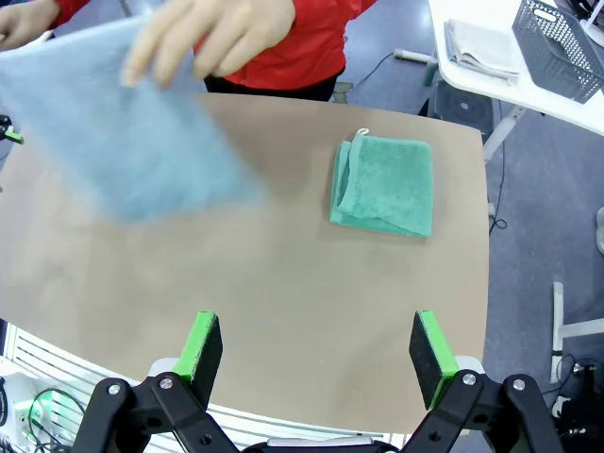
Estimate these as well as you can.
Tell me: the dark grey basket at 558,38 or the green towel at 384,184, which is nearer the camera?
the green towel
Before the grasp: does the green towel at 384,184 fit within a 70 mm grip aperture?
no
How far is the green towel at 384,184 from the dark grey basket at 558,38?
911 mm
